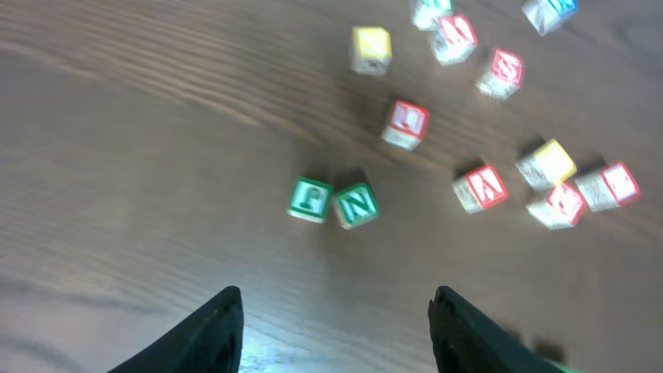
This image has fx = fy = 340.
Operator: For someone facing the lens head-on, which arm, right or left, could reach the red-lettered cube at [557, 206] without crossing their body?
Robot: Left
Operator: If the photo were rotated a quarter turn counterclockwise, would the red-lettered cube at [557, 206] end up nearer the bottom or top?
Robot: Top
